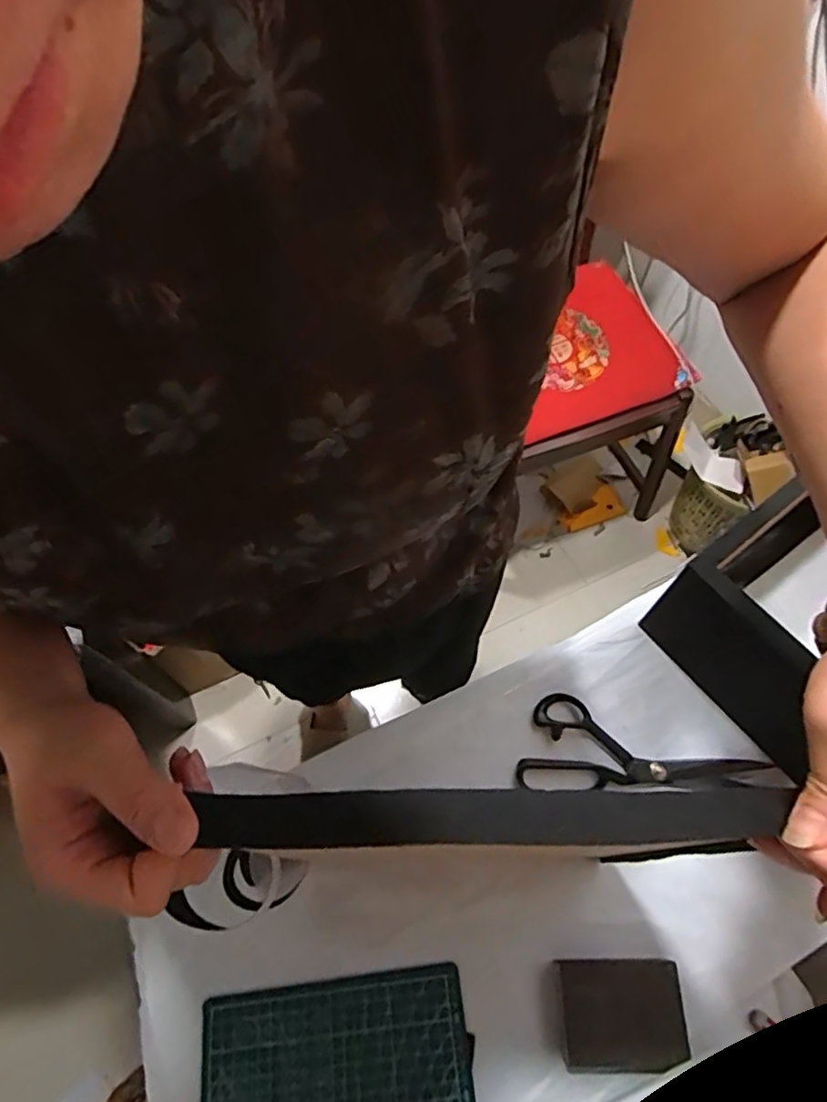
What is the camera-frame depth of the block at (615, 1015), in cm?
50.0
